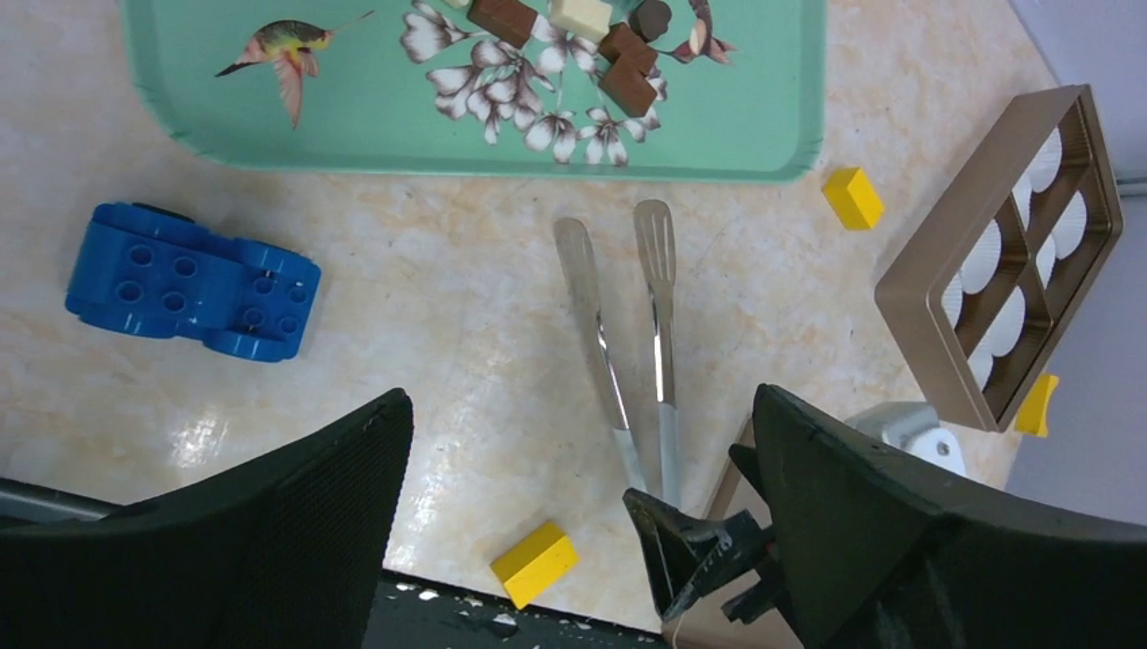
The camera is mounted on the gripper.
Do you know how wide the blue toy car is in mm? Approximately 51mm.
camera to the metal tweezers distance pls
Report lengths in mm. Approximately 432mm.
